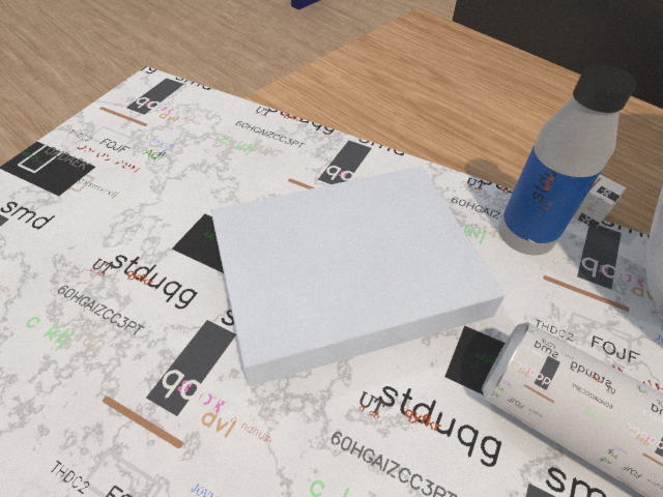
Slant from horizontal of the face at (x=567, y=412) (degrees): 50
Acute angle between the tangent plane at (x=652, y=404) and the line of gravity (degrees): 80
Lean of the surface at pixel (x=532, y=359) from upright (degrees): 75
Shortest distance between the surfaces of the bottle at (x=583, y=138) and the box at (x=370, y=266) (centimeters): 4
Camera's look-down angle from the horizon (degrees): 52
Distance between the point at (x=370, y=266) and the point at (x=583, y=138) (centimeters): 15
